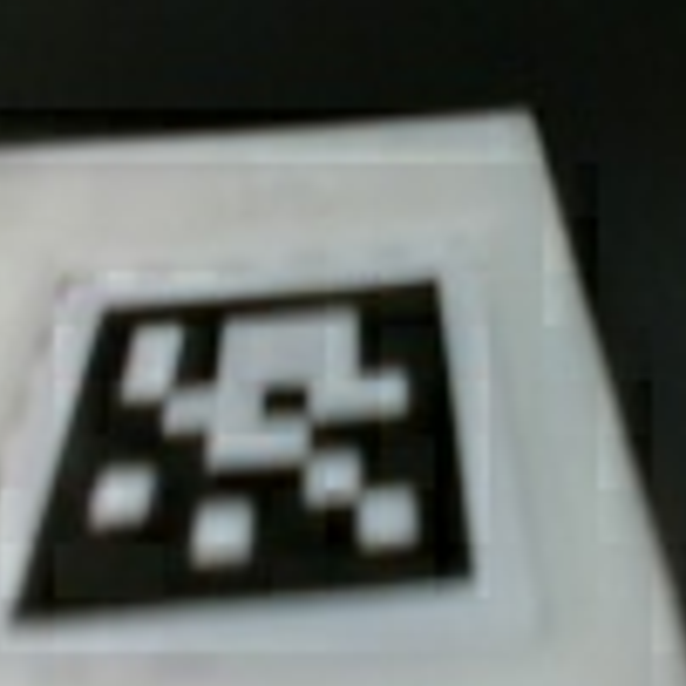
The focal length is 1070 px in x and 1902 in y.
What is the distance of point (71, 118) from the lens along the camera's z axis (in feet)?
0.305

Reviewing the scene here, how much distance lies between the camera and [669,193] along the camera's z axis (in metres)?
0.097

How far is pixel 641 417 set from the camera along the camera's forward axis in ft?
0.329

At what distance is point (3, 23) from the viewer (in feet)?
0.300

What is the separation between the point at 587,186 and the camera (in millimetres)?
96

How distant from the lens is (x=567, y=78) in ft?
0.311

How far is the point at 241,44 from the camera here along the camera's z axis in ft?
0.304
